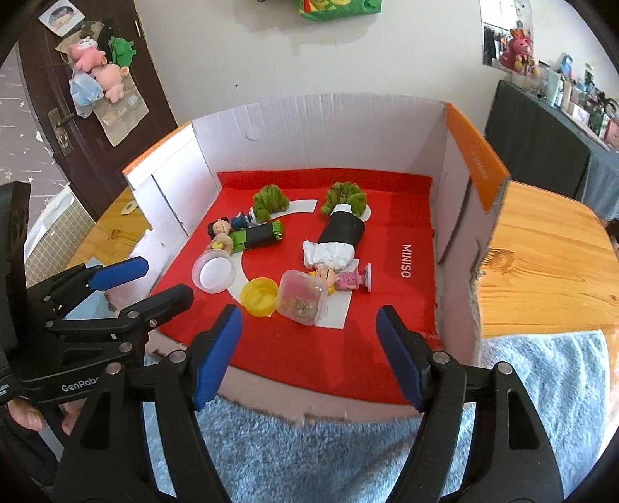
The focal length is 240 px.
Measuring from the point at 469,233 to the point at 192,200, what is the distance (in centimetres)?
27.7

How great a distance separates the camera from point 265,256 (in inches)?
8.46

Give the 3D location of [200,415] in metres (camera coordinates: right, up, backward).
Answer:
(-0.079, -0.123, -0.129)

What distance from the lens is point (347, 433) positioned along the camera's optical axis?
111 mm

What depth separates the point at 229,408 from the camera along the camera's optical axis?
0.432 feet

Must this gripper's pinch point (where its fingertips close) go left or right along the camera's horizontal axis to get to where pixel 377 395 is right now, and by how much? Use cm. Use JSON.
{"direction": "right", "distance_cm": 4.0}

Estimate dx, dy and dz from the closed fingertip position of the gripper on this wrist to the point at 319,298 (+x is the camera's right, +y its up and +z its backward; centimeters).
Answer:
(0.7, 0.3, -2.5)

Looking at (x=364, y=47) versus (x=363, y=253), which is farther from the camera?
(x=364, y=47)

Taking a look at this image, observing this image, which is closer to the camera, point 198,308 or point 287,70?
point 198,308

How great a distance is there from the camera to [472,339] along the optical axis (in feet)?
0.299

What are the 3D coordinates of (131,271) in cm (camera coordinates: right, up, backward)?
(-14.5, -2.0, -15.7)

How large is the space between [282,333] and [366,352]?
2.37 inches

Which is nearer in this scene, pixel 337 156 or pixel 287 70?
pixel 337 156

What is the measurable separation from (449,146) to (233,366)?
0.239 m

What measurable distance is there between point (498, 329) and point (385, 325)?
0.399ft

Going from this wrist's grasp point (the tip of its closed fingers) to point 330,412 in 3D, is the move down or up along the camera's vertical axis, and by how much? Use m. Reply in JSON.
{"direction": "down", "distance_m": 0.036}

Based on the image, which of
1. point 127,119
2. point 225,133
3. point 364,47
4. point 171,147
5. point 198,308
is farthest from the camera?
point 127,119

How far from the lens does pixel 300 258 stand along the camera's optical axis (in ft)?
0.678

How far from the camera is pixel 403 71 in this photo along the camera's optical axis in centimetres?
77.6

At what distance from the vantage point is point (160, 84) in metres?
1.014

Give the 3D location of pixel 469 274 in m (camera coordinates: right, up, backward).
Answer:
(0.093, -0.016, -0.114)

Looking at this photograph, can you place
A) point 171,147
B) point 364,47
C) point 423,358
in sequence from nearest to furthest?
point 423,358 → point 171,147 → point 364,47

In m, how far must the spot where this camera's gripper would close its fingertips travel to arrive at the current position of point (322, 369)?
0.043

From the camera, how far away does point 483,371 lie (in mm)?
63

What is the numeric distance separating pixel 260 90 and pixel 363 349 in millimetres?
1265

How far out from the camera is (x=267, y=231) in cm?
21.3

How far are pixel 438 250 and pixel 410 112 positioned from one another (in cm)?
12.1
